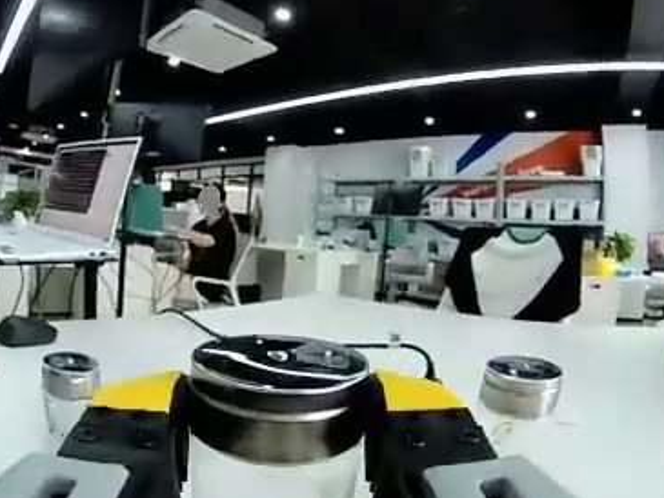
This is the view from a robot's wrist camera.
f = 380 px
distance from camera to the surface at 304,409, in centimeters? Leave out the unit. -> 8.9
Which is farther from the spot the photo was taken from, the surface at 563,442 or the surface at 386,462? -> surface at 563,442
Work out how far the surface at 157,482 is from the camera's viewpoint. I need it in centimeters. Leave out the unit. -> 6.3
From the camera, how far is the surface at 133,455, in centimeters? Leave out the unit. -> 6.5
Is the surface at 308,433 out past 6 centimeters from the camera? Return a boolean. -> True
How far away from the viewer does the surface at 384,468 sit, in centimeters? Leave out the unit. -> 7.4
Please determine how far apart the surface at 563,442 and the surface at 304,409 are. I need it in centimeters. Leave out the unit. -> 27.3
